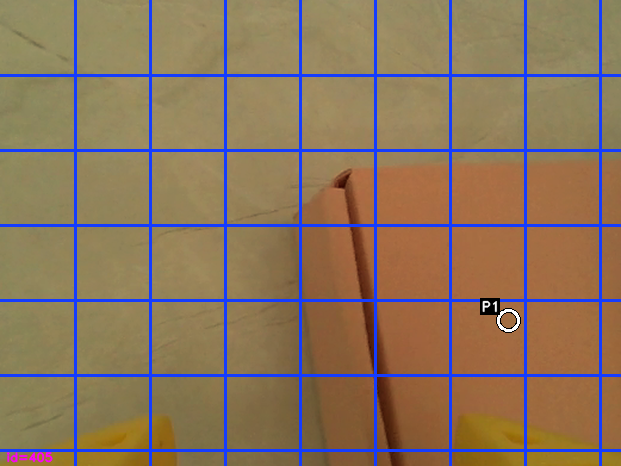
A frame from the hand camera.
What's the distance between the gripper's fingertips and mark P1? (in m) Around 0.067 metres
